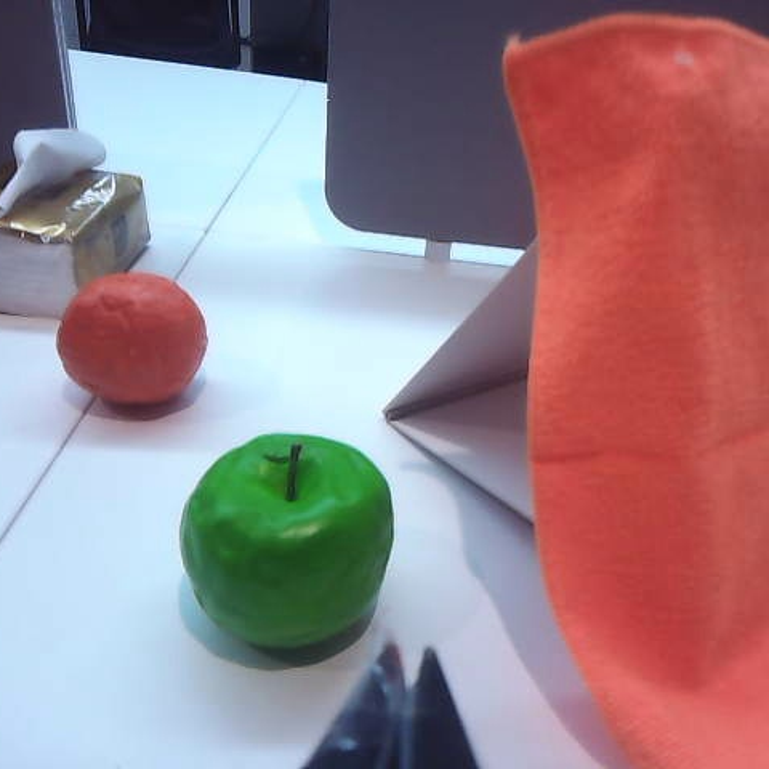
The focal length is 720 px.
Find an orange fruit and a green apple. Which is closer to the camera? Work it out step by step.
Orange fruit: pixel (132, 337), depth ≈ 37.1 cm
Green apple: pixel (287, 545), depth ≈ 25.4 cm
Compare the depths: 25.4 < 37.1
Answer: green apple
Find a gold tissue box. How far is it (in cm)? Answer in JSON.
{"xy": [47, 241], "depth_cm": 45.0}
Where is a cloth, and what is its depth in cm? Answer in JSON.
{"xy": [720, 385], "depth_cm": 26.8}
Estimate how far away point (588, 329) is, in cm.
25.5
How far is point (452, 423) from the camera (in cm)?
43.1
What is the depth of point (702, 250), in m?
0.253
